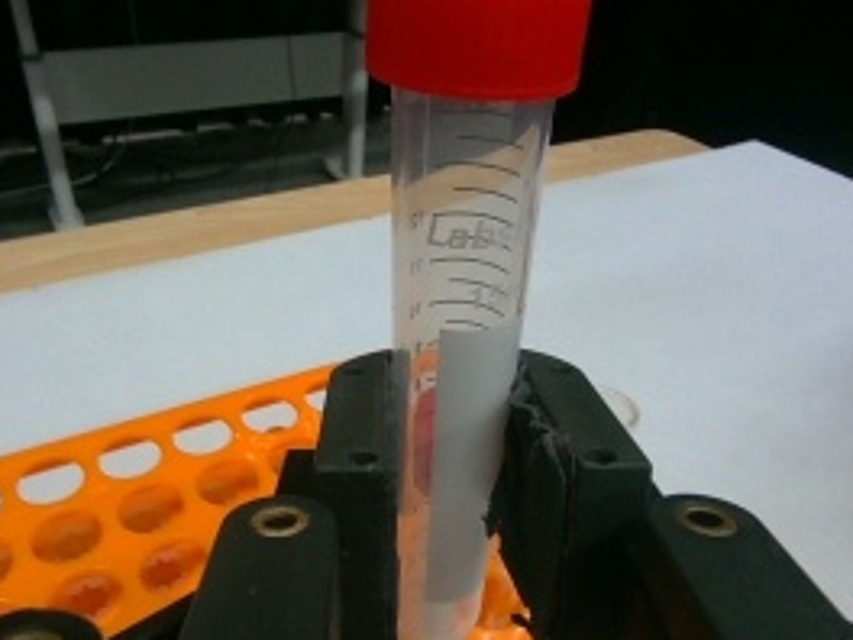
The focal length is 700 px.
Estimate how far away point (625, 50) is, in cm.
134.6
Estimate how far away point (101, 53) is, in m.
1.516
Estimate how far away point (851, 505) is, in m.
0.284
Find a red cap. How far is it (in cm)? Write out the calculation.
Position in the image: (473, 50)
Opposite edges: (366, 50), (579, 50)
Size in pixels = 579 − 366 = 213 px
Real size ≈ 1.9 cm
Distance from the camera = focal length × real size ÷ size in pixels = 700 × 1.9 ÷ 213 = 6.2 cm
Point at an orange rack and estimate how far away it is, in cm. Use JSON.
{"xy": [69, 525], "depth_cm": 19.4}
